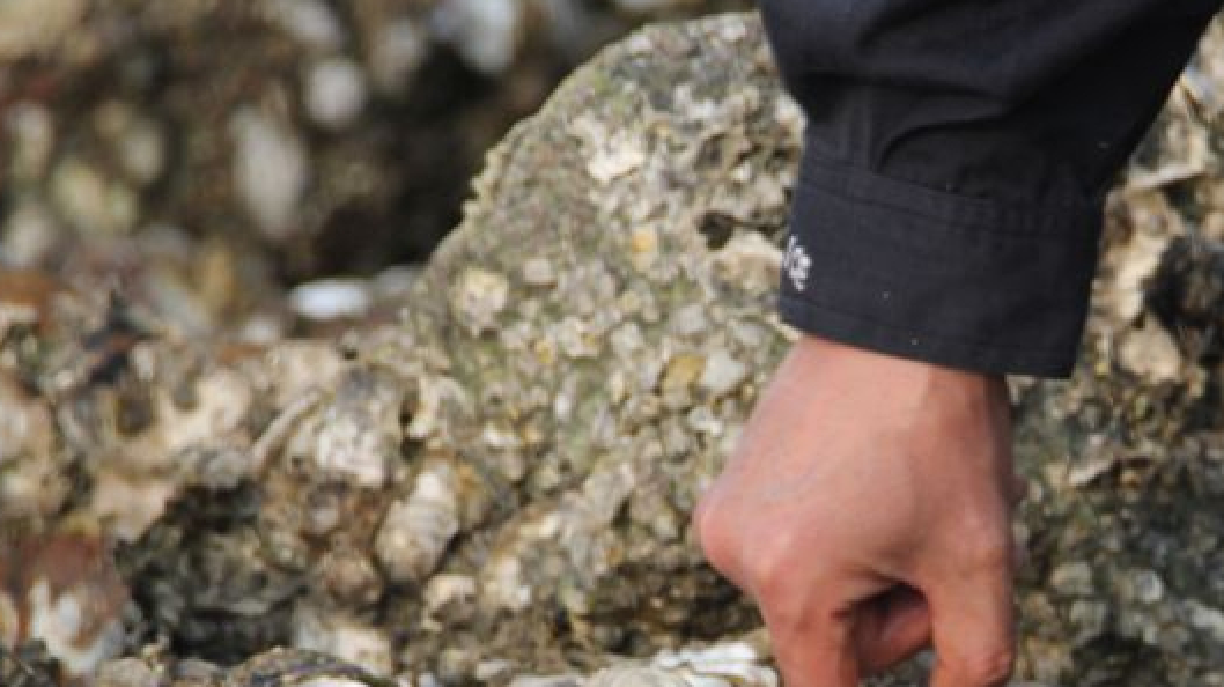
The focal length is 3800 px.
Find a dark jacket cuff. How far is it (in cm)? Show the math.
Pixel: (935, 271)
Endpoints: (790, 241), (1088, 301)
Apparent size = sqrt((1088 - 790)**2 + (301 - 241)**2) = 304 px
Actual size ~ 9.2 cm
Depth = focal length * actual size / apparent size = 3800 * 9.2 / 304 = 115.0 cm
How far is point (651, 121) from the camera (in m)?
1.418
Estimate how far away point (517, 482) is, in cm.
139.7
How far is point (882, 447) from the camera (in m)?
1.151
